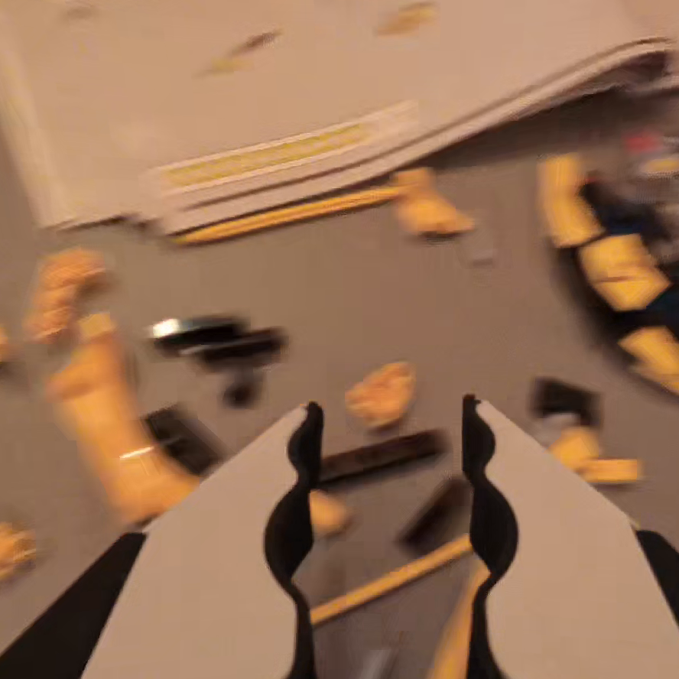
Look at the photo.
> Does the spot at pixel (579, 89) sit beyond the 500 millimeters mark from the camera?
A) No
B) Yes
A) No
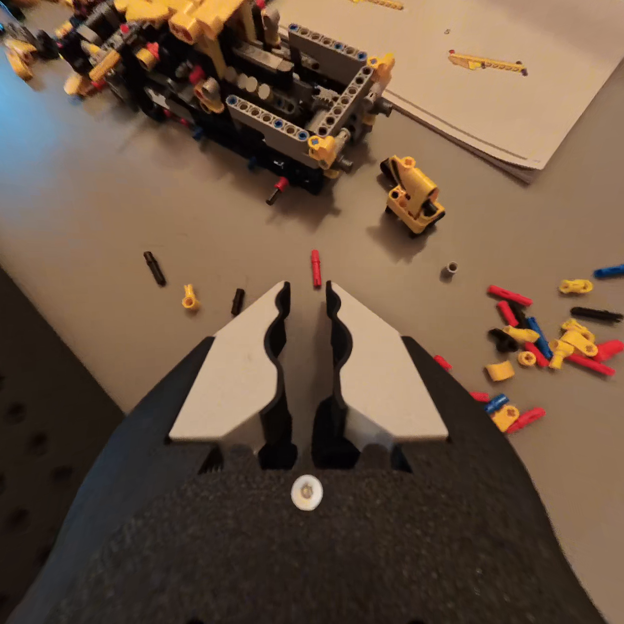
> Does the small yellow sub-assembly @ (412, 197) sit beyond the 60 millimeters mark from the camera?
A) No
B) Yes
B) Yes
